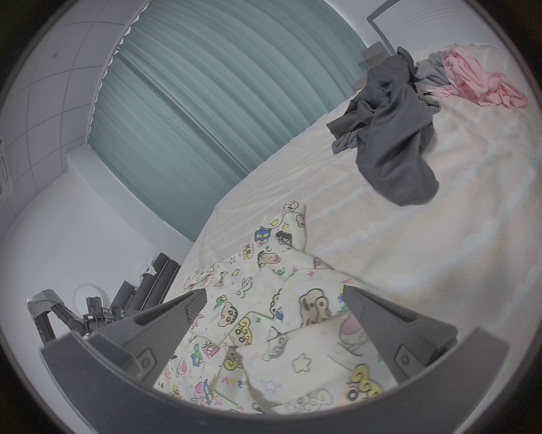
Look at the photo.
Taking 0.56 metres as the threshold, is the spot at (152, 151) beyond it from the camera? Yes
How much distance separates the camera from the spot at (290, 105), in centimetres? 107.3
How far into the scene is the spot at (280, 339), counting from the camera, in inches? 5.7
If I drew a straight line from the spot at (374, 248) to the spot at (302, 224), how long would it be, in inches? 5.3
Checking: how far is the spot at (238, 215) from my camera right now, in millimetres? 601
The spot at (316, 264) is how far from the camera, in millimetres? 176
